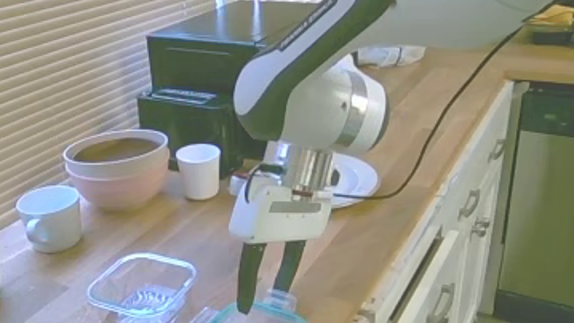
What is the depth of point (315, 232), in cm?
89.3
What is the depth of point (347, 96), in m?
0.692
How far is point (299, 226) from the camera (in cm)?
84.9
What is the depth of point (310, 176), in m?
0.796
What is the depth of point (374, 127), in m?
0.707
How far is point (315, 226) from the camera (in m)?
0.887
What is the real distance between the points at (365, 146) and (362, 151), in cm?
1.0
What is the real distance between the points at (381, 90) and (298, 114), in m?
0.111
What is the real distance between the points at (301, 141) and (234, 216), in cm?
12.8
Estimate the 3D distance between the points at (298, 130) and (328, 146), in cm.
5.0
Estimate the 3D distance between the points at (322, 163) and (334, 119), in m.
0.118
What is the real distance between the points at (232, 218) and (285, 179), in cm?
8.6
